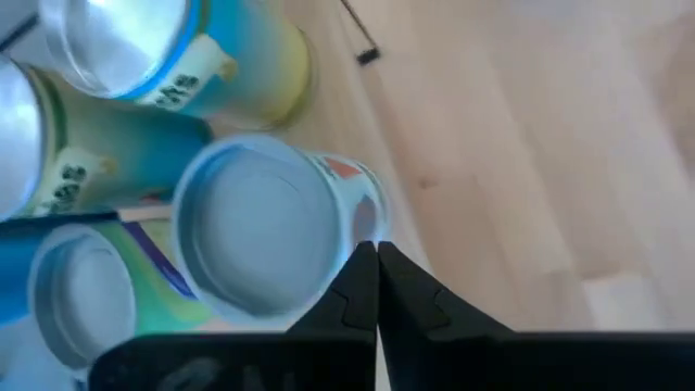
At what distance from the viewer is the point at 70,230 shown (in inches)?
5.78

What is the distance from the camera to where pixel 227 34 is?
0.425 ft

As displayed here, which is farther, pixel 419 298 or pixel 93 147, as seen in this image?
pixel 93 147

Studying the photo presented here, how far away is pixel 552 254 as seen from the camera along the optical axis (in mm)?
294

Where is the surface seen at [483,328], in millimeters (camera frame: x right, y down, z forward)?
(22, 22, 57)

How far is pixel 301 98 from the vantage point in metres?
0.195

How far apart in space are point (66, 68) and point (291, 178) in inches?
3.66

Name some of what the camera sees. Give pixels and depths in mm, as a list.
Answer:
- grey-topped can (261, 235): 124 mm

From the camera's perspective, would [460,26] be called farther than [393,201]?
Yes

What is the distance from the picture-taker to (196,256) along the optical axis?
0.428ft

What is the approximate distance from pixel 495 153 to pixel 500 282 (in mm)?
113

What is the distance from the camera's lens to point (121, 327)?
0.145 metres

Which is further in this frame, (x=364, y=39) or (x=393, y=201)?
(x=364, y=39)

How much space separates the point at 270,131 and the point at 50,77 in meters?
0.102

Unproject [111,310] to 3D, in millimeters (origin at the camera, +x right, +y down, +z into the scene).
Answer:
(-100, 48, 146)

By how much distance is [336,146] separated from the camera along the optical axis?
0.645 ft

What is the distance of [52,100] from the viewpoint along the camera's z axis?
13.5 cm
